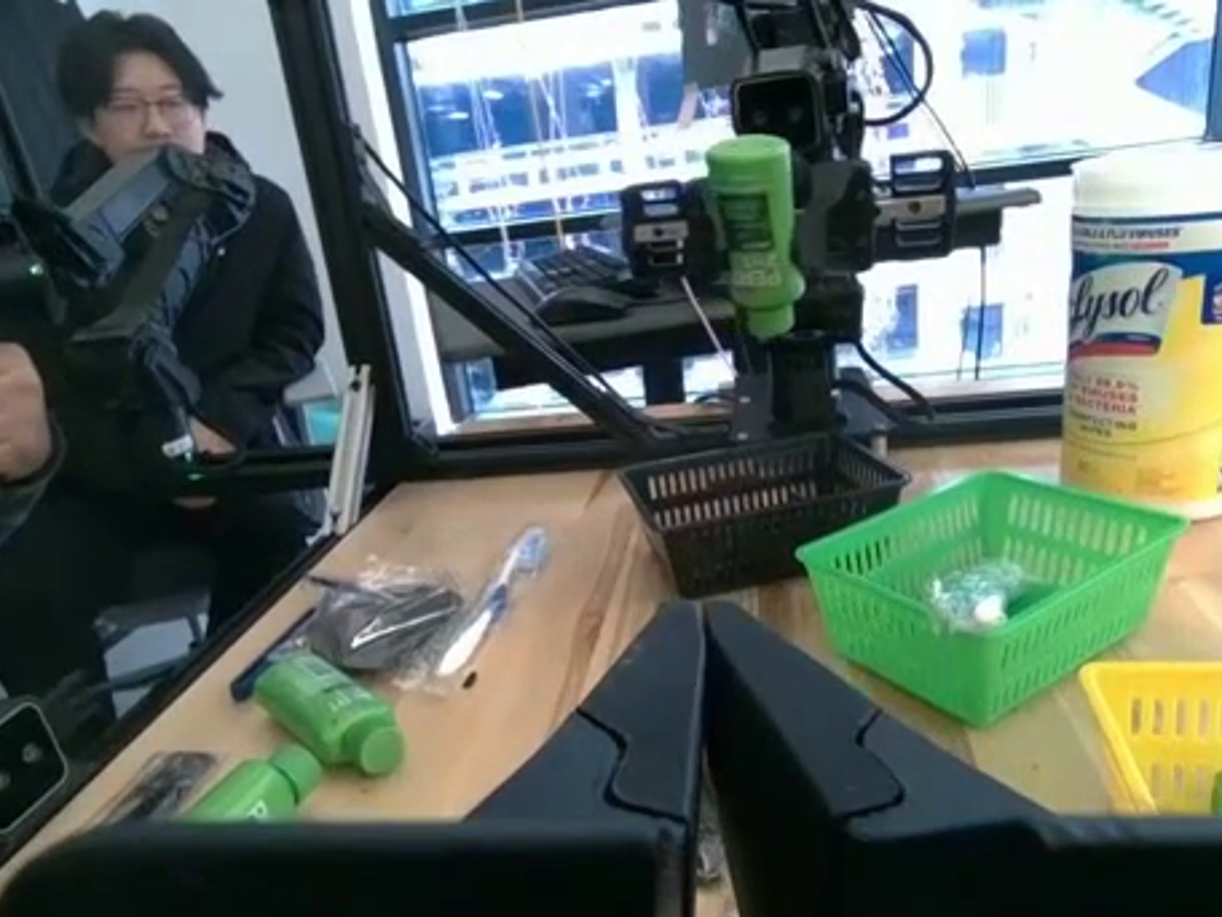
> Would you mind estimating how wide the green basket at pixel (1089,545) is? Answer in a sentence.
The true width of the green basket at pixel (1089,545) is 165 mm.
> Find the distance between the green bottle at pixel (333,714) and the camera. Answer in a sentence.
The camera is separated from the green bottle at pixel (333,714) by 395 mm.
